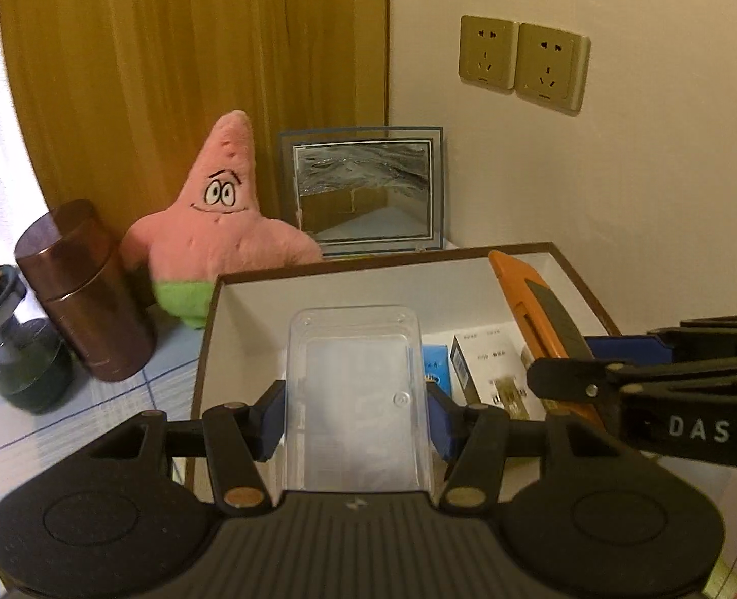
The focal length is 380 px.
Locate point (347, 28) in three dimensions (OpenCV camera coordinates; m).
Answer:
(-0.025, -0.370, 0.420)

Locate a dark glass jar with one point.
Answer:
[15, 350]

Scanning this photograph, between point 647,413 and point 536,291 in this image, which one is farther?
point 536,291

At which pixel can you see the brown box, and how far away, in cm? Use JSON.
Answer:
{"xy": [204, 350], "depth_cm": 26.9}

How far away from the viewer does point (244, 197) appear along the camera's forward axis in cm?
40.2

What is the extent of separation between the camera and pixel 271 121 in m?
0.442

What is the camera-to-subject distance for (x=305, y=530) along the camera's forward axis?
0.052 meters

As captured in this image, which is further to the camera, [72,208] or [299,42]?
[299,42]

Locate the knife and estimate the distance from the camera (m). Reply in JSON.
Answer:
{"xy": [539, 309], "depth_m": 0.173}

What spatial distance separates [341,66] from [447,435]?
504 mm

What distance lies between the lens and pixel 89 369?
1.169ft

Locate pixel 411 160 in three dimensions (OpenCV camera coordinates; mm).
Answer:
(58, -184, 477)

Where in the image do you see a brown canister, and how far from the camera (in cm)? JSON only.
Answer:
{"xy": [81, 294], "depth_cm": 29.9}

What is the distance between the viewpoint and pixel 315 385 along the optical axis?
144 mm

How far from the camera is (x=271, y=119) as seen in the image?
0.439 m

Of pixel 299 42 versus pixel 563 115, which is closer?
pixel 563 115

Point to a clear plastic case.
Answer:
(356, 380)

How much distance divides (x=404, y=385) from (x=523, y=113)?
1.230 ft

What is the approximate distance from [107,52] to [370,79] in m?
0.367

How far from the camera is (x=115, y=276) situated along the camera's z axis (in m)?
0.336

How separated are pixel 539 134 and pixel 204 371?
1.350 feet

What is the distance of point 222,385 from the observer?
0.291 metres

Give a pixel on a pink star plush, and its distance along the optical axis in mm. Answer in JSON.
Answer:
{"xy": [213, 228], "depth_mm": 362}
